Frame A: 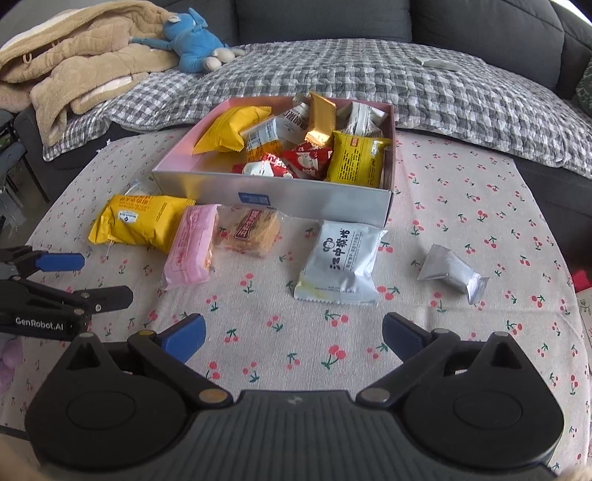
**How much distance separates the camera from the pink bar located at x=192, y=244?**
8.4 inches

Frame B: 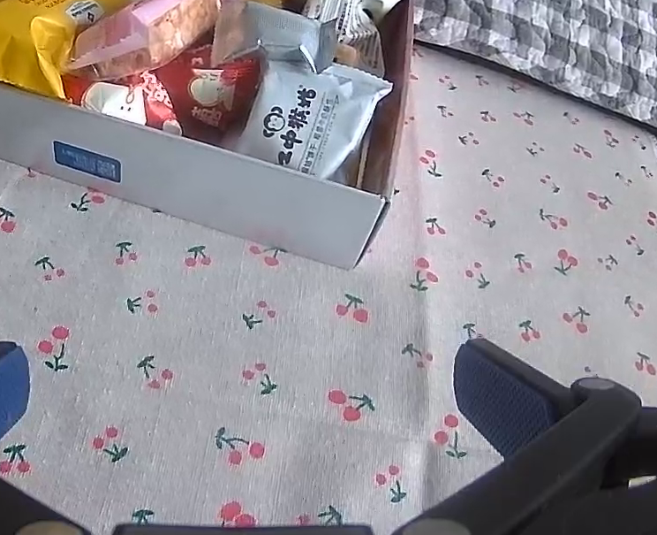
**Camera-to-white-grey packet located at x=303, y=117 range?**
10.9 inches

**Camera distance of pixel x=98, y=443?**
8.2 inches

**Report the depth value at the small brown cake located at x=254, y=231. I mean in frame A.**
8.9 inches

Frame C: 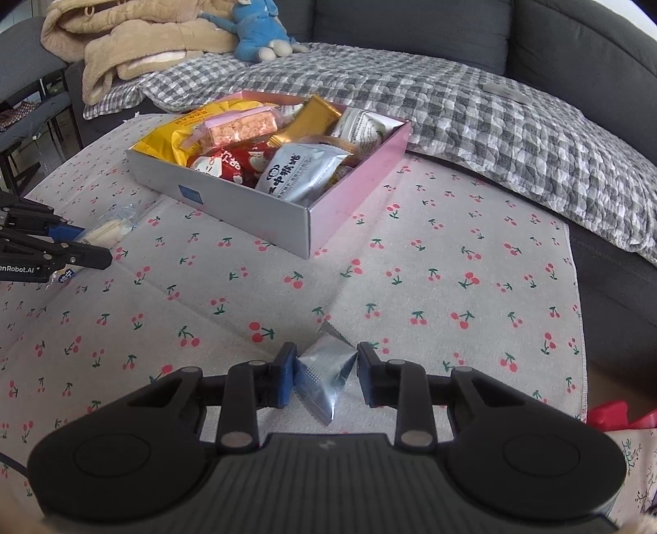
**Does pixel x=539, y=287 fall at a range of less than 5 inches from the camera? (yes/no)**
No

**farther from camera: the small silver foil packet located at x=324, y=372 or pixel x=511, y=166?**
Pixel x=511, y=166

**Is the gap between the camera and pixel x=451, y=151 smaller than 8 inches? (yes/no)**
No

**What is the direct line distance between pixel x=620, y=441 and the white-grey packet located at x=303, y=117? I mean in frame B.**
8.8 inches

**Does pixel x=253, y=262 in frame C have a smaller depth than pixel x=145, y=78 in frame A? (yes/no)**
Yes

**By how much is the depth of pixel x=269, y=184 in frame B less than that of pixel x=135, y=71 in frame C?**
11.5 inches

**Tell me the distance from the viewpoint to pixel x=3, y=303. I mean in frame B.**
9.0 inches

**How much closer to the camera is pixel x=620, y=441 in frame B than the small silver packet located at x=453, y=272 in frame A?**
4.3 inches

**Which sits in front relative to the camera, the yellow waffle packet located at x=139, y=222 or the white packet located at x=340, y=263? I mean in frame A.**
The white packet

